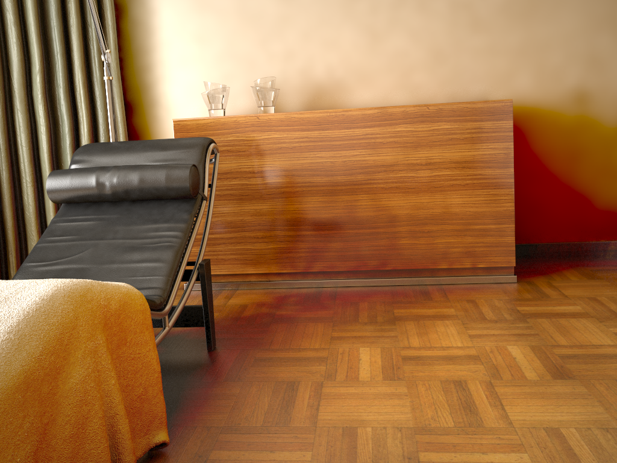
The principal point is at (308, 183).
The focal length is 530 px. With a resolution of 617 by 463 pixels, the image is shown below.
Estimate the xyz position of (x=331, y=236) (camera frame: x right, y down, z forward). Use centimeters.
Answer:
(12, 27, 268)

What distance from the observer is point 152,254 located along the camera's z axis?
1794 mm

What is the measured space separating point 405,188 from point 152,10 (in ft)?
5.87

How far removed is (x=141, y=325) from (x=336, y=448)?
58 cm

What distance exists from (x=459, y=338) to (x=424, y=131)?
103 centimetres

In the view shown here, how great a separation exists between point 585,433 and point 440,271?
1.34 meters

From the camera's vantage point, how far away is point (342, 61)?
9.91ft

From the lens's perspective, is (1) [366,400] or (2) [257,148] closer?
(1) [366,400]

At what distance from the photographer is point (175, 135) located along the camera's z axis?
271 centimetres

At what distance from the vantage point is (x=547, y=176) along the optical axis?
117 inches

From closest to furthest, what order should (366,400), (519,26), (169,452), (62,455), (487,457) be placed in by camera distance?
(62,455)
(487,457)
(169,452)
(366,400)
(519,26)

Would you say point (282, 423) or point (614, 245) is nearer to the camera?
point (282, 423)

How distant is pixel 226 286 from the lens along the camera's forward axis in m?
2.77

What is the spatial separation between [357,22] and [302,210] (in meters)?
1.13

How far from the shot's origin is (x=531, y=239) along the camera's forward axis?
3.02m

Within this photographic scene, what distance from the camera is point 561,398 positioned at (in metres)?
1.52

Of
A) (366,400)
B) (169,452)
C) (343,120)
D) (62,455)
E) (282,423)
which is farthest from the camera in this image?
(343,120)

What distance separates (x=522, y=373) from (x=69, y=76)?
2.56 metres

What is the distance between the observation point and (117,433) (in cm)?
115

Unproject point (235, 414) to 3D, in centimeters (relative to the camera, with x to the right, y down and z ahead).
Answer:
(-21, 66, 153)

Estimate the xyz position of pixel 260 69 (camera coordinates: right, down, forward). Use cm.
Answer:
(-28, -66, 307)

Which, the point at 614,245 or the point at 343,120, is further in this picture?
the point at 614,245

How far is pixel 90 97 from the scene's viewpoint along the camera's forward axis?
9.53 feet
